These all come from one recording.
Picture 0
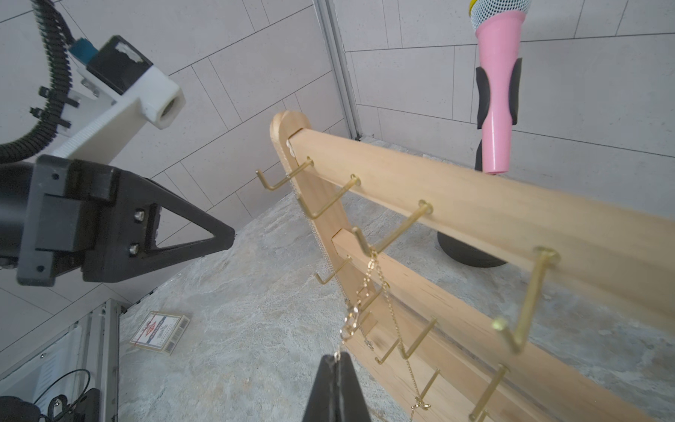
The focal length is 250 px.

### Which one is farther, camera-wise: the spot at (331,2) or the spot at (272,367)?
The spot at (331,2)

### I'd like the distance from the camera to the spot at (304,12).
Around 59.1 centimetres

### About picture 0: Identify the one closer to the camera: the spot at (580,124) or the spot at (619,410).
The spot at (619,410)

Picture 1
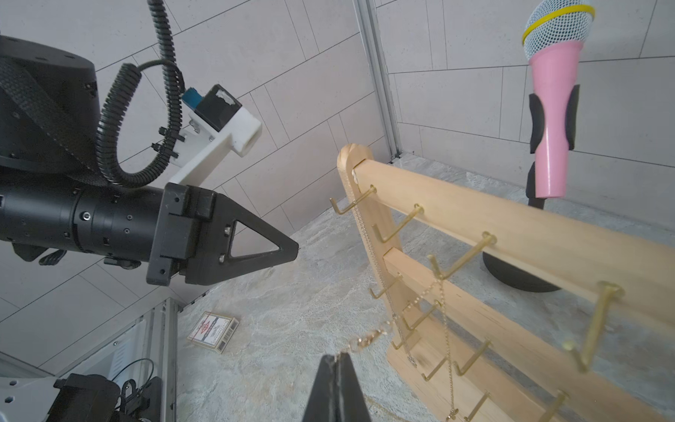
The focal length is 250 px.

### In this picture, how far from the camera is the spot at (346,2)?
Around 59.9 centimetres

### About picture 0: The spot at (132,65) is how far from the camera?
Around 17.2 centimetres

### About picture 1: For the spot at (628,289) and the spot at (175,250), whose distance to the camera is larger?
The spot at (175,250)

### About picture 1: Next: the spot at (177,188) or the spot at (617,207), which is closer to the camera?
The spot at (177,188)

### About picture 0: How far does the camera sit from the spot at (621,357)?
Around 25.2 centimetres

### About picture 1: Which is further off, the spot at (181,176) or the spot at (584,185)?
The spot at (584,185)

